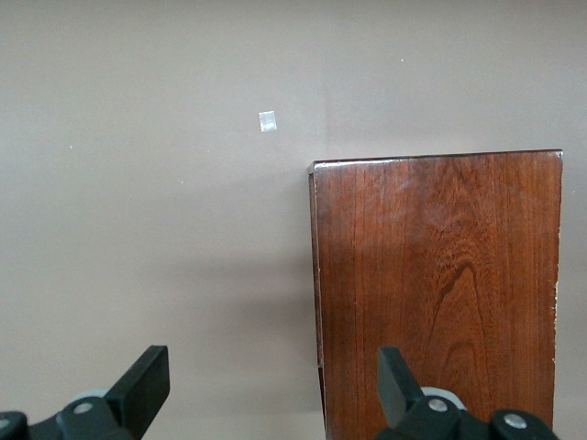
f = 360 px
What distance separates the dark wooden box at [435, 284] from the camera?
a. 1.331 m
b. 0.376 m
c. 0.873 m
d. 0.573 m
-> b
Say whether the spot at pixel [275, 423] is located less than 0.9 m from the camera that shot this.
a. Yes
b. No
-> a
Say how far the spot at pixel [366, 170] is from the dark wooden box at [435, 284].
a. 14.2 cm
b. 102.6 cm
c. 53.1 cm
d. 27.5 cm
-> a
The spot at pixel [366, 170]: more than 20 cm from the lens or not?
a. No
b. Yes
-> b
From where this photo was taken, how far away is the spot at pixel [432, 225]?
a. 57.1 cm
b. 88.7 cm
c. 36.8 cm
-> c
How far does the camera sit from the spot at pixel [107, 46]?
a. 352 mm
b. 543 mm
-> b
